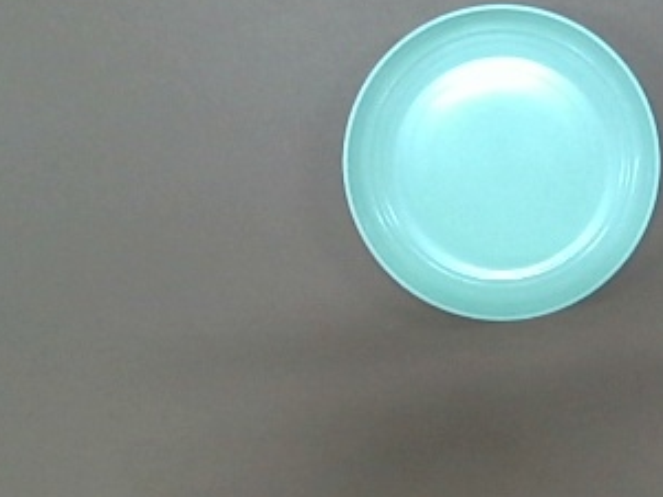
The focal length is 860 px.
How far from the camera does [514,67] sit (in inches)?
20.83

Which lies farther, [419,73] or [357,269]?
[357,269]

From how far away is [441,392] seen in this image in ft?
1.893

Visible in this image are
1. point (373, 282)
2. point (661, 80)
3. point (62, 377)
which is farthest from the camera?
point (62, 377)

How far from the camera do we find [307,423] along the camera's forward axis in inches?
23.46

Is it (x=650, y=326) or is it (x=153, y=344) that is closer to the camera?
(x=650, y=326)

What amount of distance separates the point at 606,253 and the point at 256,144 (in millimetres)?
238

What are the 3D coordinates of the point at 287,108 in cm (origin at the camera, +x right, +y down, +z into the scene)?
(-2.7, -9.1, 56.4)

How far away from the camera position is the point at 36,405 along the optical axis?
62.6 centimetres

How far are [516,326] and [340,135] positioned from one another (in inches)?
6.77

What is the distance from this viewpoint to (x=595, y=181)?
1.743 ft

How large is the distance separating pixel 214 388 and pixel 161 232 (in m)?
0.111

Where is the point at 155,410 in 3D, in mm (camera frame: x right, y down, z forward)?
(-116, 110, 612)

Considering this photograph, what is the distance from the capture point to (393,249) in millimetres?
551

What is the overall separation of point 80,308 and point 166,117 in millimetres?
142

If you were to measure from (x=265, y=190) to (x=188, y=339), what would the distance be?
0.377 feet

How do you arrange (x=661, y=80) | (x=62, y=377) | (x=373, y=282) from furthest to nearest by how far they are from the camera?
(x=62, y=377)
(x=373, y=282)
(x=661, y=80)

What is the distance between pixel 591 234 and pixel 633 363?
9.5cm

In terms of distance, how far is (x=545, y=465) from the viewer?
573 mm

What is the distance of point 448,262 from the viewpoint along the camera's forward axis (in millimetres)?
554

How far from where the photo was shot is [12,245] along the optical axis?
61.0 cm

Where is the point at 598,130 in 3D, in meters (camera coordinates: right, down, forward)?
(0.170, -0.075, 0.525)

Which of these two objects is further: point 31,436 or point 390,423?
point 31,436
